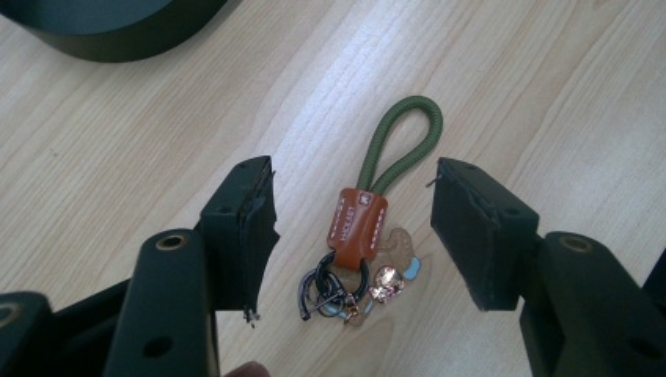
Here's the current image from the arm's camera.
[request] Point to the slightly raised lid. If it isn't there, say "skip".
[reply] skip
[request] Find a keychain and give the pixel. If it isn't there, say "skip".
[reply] x=360, y=225
